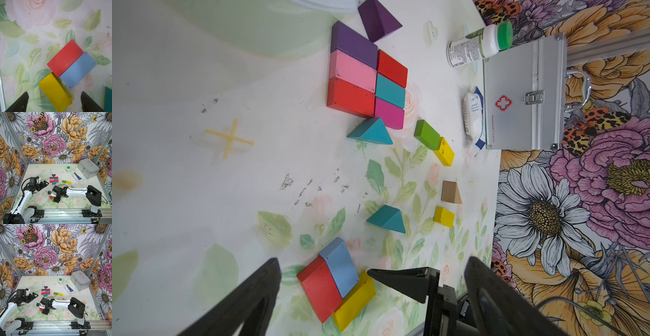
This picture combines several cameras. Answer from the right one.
Tell me the distance between the point at column 410, row 321 and the loose teal triangle located at column 386, row 218. (in centimetres)
about 23.1 centimetres
Between the point at column 430, row 93 and the point at column 212, row 43, what's the distance? (in centimetres)
about 32.2 centimetres
quick q: the loose teal triangle located at column 386, row 218 under 48 centimetres from the cam? Yes or no?
yes
How much distance separates the camera from the point at column 430, row 93? (in centimetres)
about 36.4 centimetres
Which of the point at column 498, row 165 or the point at column 430, row 47 is the shorter distance from the camera?
the point at column 430, row 47
